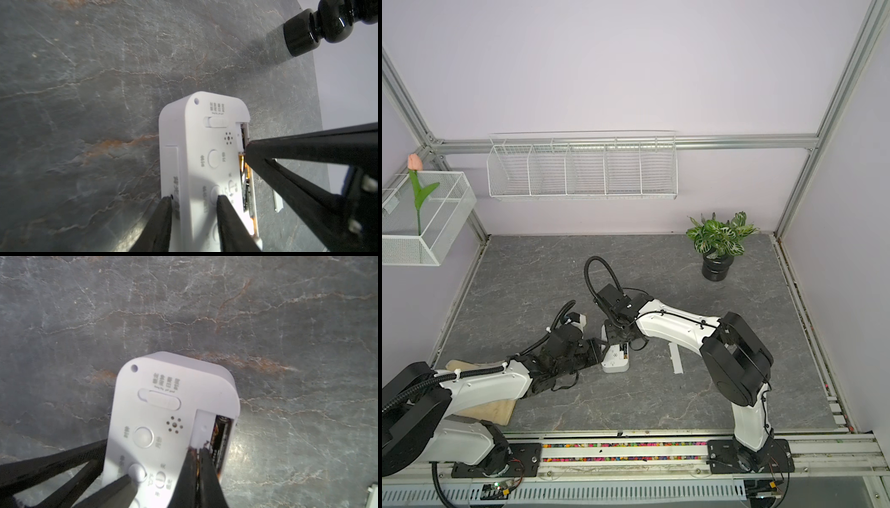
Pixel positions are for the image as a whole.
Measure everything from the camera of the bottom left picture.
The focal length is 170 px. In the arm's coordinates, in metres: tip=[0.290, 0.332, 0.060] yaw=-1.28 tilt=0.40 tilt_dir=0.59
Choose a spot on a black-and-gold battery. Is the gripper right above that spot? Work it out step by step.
Black-and-gold battery: at (221, 438)
Spot straight below the gripper: (204, 421)
Error right in the picture ≈ 0.014 m
Error up in the picture ≈ 0.011 m (measured parallel to the ground, though from here the point appears below the landing spot)
Picture right, in the arm's axes = (cos(yaw), sin(yaw)) = (cos(-1.28), sin(-1.28)) = (0.287, -0.958)
Picture up, in the arm's axes = (-sin(yaw), cos(yaw)) = (0.958, 0.287)
Move = error right × picture right + error up × picture up = 0.014 × (0.287, -0.958) + 0.011 × (0.958, 0.287) = (0.015, -0.010) m
New position = tip + move = (0.290, 0.332) + (0.015, -0.010) = (0.305, 0.322) m
Distance to move = √(0.015² + (-0.010)²) = 0.018 m
Lined up (within 0.02 m)? 0.018 < 0.02, so yes
